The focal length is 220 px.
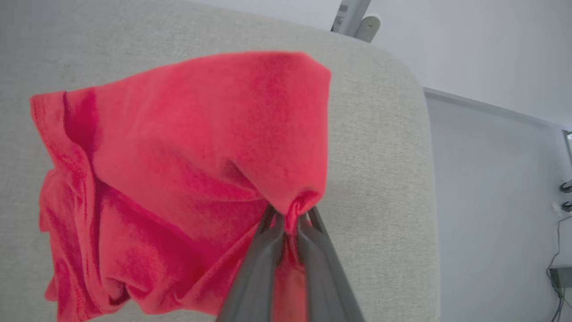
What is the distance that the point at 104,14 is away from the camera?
258 millimetres

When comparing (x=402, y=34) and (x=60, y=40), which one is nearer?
(x=60, y=40)

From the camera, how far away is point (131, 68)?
23.7 centimetres

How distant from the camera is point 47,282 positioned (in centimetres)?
16.6

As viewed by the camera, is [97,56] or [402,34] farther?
[402,34]

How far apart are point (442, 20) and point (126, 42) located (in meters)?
0.582

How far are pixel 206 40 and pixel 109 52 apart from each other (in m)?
0.107

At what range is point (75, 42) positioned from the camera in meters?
0.236

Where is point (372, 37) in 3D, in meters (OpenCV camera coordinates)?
(0.197, -0.276, 0.491)

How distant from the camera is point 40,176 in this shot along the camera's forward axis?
18.5cm

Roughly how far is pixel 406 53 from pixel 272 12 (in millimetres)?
346

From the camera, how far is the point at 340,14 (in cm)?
43.6

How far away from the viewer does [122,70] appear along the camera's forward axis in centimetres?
23.4

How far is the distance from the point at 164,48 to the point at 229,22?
0.267ft

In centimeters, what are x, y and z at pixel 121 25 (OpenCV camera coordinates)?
(-19.6, -16.3, 25.6)

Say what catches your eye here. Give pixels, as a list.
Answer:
- garment [178, 170]

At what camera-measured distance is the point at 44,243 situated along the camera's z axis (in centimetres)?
17.3
